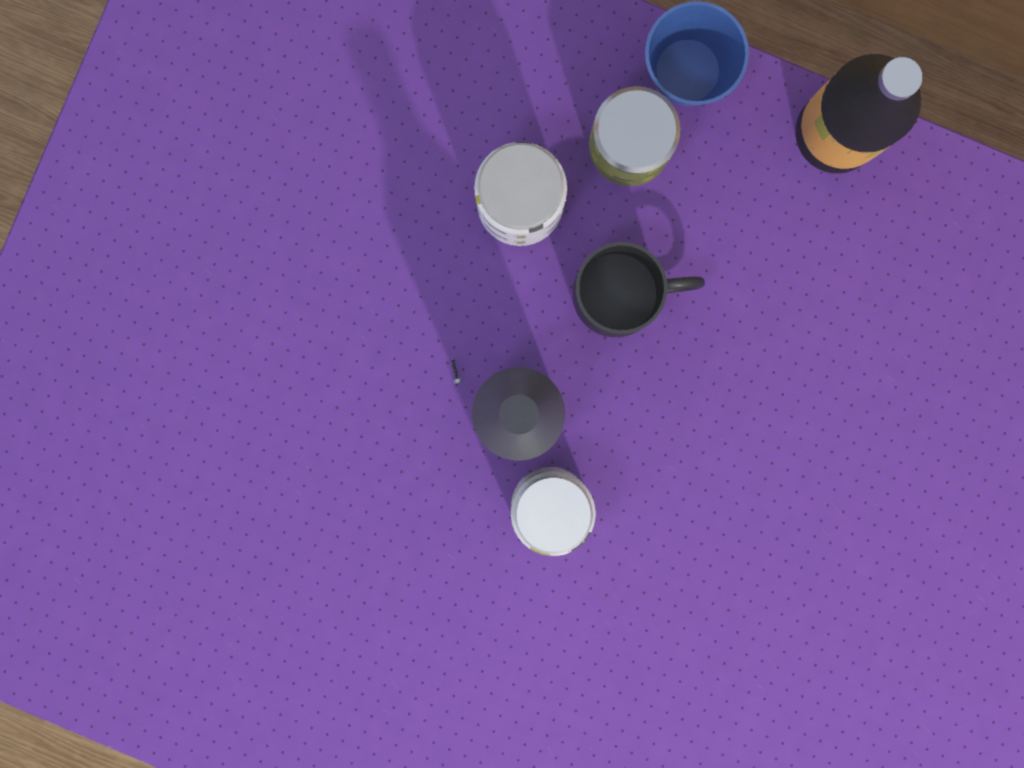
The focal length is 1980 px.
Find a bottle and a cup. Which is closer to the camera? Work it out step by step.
Bottle: pixel (859, 112), depth ≈ 157.5 cm
Cup: pixel (696, 53), depth ≈ 179.1 cm
Depths: 157.5 < 179.1
Closer: bottle
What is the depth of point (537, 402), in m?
1.56
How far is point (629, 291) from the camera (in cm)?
178.9
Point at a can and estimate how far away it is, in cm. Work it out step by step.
Pixel: (634, 136)
Edges: (594, 123), (674, 149)
Apparent span = sqrt((674 - 594)^2 + (149 - 123)^2) = 84 px
True span ≈ 7.1 cm
Distance = focal length * true span / apparent span = 1980 * 7.1 / 84 = 167.4 cm
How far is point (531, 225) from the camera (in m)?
1.65
